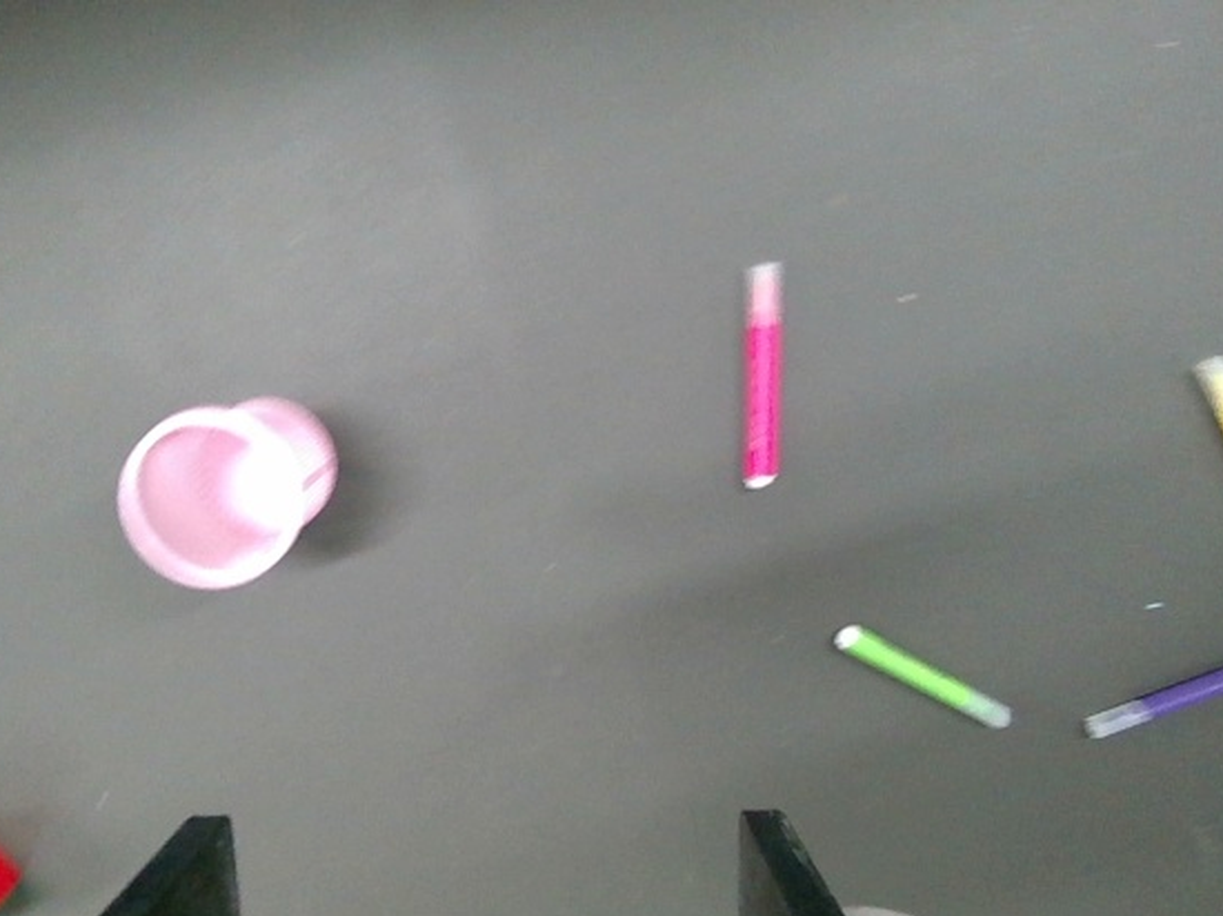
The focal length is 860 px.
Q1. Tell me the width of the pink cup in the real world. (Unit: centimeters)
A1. 8.9

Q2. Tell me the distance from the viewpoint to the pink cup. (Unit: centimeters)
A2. 53.4

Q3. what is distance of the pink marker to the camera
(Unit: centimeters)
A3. 52.5

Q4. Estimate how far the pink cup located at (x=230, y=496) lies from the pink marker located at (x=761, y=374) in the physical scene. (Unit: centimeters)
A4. 33.6

